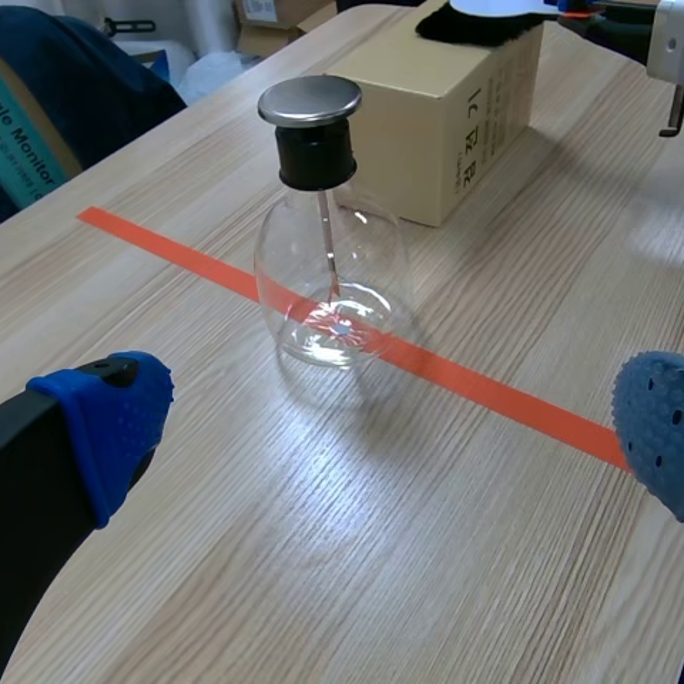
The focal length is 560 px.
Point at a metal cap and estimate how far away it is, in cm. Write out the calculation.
Pixel: (308, 100)
Endpoints: (258, 101), (359, 101)
Span in pixels = 359 - 258 = 101 px
Physical span ≈ 4.7 cm
Depth = focal length × physical span / span in pixels = 560 × 4.7 / 101 = 26.1 cm
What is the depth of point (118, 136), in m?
0.622
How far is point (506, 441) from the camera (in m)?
0.302
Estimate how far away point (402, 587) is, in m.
0.259
